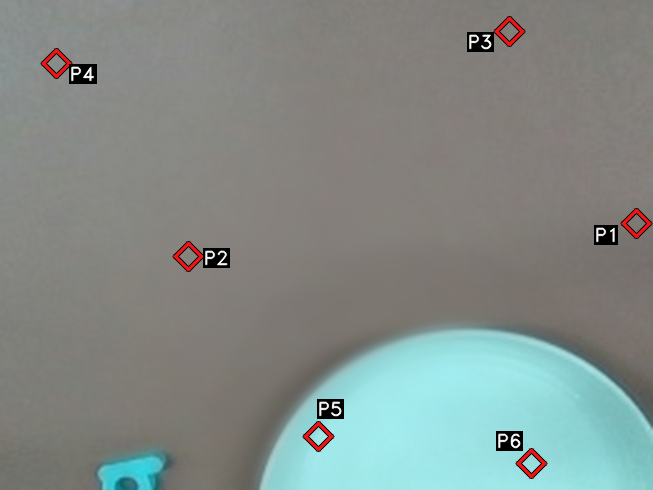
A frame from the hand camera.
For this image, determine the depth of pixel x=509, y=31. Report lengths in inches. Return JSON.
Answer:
{"answer_in": 17.1}
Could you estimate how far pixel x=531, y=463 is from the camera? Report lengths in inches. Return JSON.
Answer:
{"answer_in": 18.1}
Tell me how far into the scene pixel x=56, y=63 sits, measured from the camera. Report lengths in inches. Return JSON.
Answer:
{"answer_in": 17.9}
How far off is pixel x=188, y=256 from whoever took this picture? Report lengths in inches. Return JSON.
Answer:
{"answer_in": 18.2}
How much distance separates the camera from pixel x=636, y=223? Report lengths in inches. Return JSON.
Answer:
{"answer_in": 17.4}
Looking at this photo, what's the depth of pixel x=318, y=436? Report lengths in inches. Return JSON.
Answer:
{"answer_in": 18.1}
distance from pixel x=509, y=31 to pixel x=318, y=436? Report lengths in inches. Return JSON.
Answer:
{"answer_in": 8.2}
